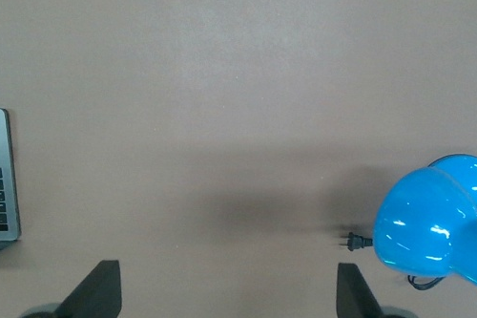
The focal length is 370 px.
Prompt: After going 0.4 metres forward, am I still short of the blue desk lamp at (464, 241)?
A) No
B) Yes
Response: A

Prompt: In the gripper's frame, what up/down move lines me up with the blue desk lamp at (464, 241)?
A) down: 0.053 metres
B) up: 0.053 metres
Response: A

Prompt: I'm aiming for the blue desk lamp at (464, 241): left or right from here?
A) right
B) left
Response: A

